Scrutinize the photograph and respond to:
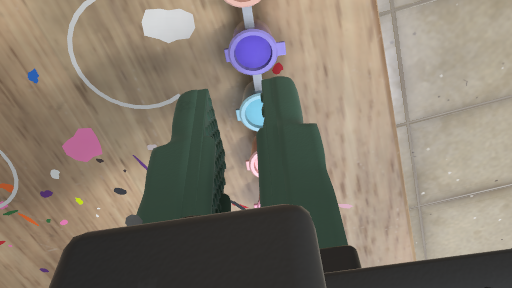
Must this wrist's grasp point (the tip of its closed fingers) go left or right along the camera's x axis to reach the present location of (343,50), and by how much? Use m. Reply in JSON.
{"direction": "right", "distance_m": 0.046}

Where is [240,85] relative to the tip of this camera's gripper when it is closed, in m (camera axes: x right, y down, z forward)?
(-0.003, -0.020, 0.067)

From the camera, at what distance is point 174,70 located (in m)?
0.22

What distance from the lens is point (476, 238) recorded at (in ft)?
4.63

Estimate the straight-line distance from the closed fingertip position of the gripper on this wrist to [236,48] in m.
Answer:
0.05

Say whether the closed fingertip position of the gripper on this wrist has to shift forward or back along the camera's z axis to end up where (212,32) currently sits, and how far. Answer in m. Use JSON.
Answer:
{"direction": "forward", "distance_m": 0.051}

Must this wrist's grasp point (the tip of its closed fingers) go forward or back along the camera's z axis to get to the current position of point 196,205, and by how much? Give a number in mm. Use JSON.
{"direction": "back", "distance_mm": 52}

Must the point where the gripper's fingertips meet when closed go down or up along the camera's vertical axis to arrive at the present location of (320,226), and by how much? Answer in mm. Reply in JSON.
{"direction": "down", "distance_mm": 25}

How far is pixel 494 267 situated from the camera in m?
0.07

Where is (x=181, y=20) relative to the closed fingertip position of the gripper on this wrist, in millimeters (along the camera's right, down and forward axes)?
(-28, -46, 47)

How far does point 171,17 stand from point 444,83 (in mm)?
1010

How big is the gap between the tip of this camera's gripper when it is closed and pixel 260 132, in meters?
0.03

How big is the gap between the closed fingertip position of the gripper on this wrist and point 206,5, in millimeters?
69

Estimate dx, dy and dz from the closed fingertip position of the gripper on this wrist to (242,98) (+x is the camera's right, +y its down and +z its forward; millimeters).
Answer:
(-2, -14, 72)

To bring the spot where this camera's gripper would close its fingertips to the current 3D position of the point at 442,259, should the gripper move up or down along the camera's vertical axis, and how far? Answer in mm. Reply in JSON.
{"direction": "down", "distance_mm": 27}

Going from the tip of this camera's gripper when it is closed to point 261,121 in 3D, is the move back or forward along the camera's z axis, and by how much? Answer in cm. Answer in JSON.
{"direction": "forward", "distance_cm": 5.9}

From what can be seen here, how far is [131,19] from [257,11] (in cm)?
5.6

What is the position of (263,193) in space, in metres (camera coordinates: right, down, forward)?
(0.002, 0.011, 0.107)

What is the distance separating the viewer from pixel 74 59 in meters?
0.21

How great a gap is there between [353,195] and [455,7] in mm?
860
